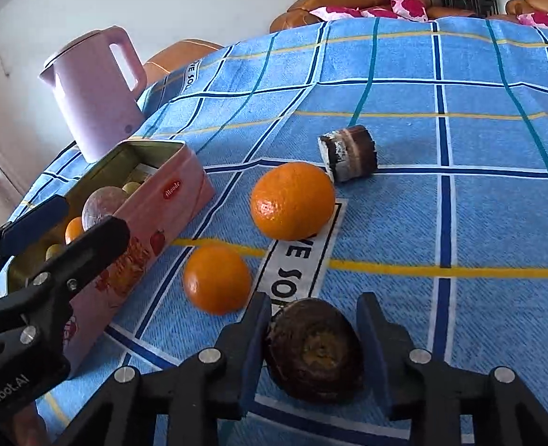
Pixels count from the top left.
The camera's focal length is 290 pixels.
Point (497, 225) has a depth from the camera of 12 centimeters.
The z-distance from the camera to point (184, 113) is 39 centimeters.
Along the camera's viewing axis, point (63, 249) is 10 centimeters out.
